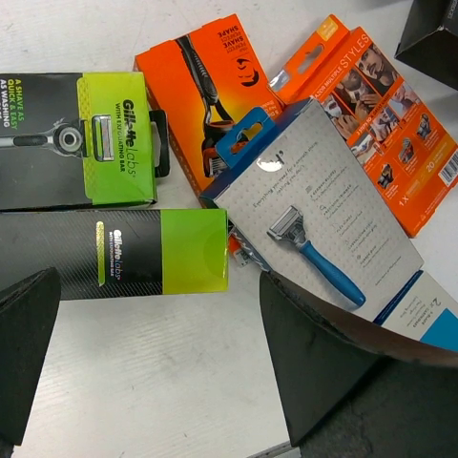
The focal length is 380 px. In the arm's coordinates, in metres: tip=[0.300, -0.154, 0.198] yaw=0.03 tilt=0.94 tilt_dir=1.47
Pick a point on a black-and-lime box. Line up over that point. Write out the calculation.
Black-and-lime box: pixel (21, 140)
Going straight down, the gripper lands at: (142, 266)
Error right in the picture ≈ -0.082 m
Error up in the picture ≈ 0.086 m
Picture right, in the arm's axes = (cos(yaw), sin(yaw)) = (cos(0.03), sin(0.03)) = (1.000, 0.030)
Picture up, in the arm's axes = (-sin(yaw), cos(yaw)) = (-0.030, 1.000)
Move = error right × picture right + error up × picture up = -0.082 × (1.000, 0.030) + 0.086 × (-0.030, 1.000) = (-0.085, 0.084) m
Goal = tip + move = (0.300, -0.154) + (-0.085, 0.084) = (0.215, -0.070) m
Length of the move = √((-0.085)² + 0.084²) = 0.120 m
Lined up already (within 0.02 m)? 0.120 ≥ 0.02, so no
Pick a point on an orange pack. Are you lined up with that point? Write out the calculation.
Orange pack: pixel (411, 159)
Going straight down, the gripper lands at: (142, 266)
Error right in the picture ≈ 0.253 m
Error up in the picture ≈ 0.094 m
Picture right, in the arm's axes = (cos(yaw), sin(yaw)) = (cos(0.03), sin(0.03)) = (1.000, 0.030)
Picture up, in the arm's axes = (-sin(yaw), cos(yaw)) = (-0.030, 1.000)
Move = error right × picture right + error up × picture up = 0.253 × (1.000, 0.030) + 0.094 × (-0.030, 1.000) = (0.250, 0.102) m
Goal = tip + move = (0.300, -0.154) + (0.250, 0.102) = (0.550, -0.052) m
Length of the move = √(0.250² + 0.102²) = 0.270 m
Lined up (within 0.02 m)? 0.270 ≥ 0.02, so no
